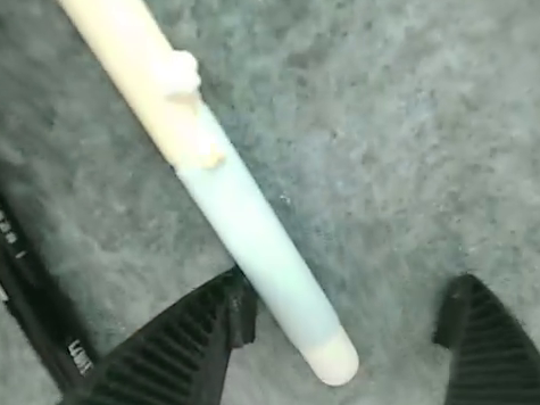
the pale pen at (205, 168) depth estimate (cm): 10.0
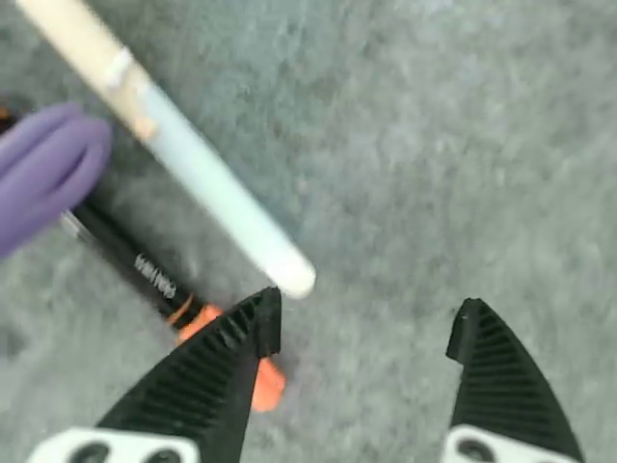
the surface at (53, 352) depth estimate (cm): 14.8
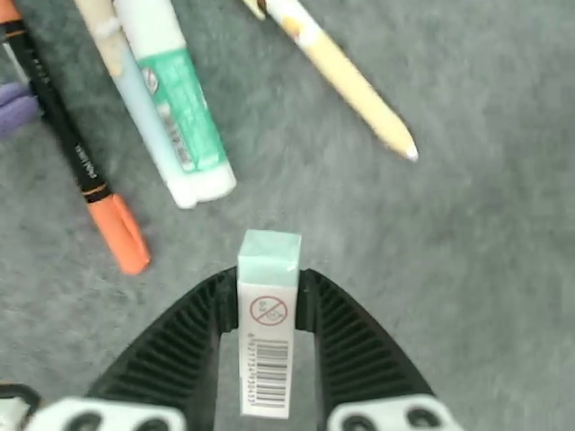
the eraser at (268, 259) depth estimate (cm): 11.4
